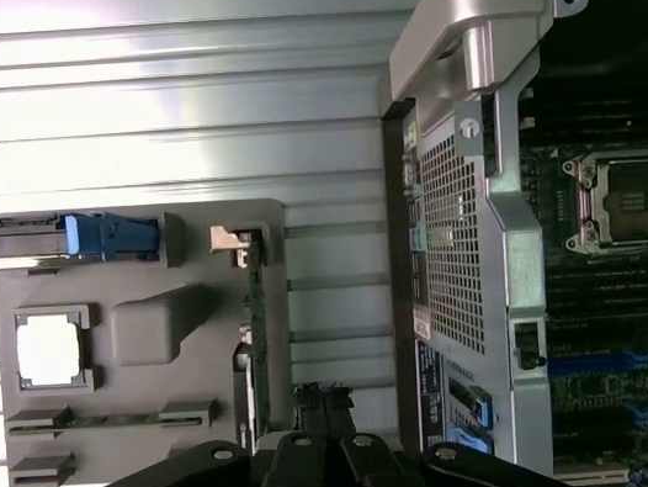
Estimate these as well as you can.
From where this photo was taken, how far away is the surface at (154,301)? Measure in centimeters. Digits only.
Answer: 22.2
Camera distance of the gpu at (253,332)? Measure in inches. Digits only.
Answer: 11.2
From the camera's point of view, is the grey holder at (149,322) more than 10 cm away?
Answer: Yep.
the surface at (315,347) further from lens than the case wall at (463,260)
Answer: Yep.
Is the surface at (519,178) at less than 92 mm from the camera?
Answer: Nope.
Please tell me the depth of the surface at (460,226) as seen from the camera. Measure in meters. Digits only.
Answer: 0.256
